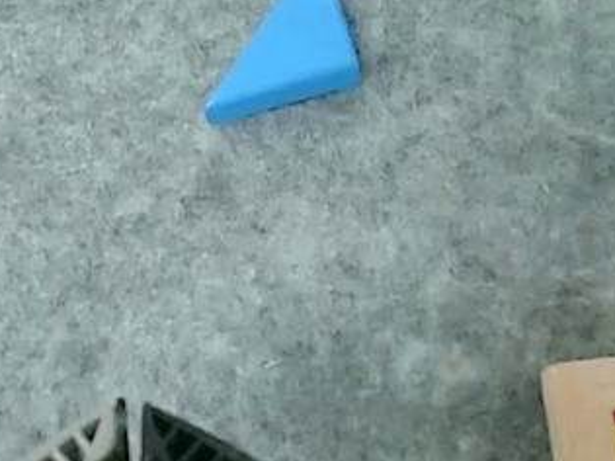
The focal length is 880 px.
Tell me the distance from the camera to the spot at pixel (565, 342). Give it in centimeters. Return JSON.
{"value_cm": 16.6}
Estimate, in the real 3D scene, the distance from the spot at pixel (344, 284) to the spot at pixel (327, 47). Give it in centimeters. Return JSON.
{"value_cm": 4.9}
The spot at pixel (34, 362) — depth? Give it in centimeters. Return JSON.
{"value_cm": 17.5}
